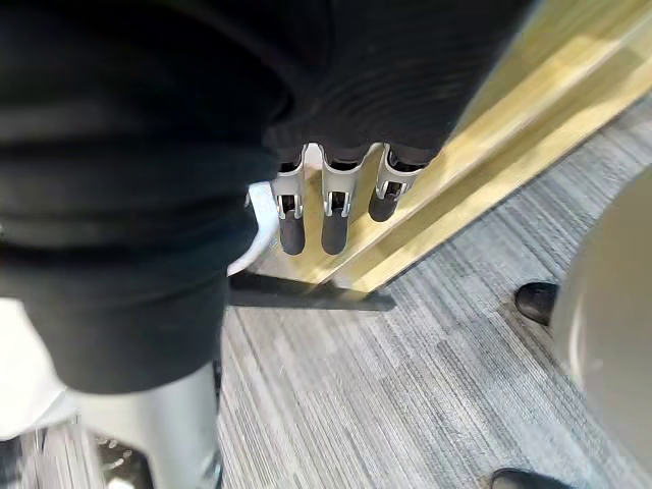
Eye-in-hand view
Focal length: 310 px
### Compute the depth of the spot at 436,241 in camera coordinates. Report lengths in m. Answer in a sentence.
Along the camera's viewing axis, the spot at 436,241 is 0.500 m out.

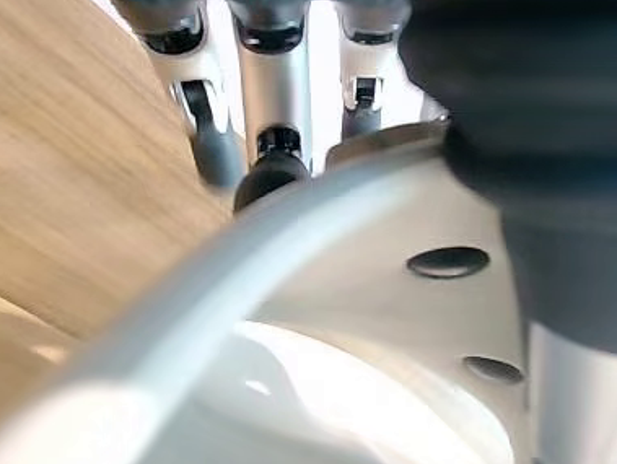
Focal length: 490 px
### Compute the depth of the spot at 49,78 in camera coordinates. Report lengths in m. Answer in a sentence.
Along the camera's viewing axis, the spot at 49,78 is 0.132 m out.

